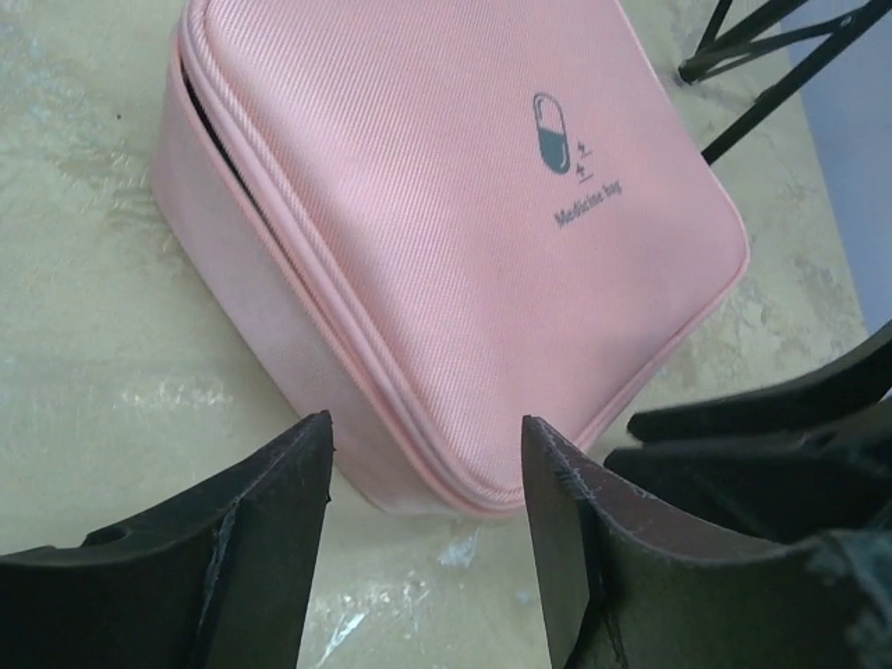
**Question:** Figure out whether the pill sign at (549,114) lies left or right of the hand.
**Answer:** right

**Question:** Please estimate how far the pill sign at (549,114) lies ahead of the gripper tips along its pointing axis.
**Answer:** 6.1 in

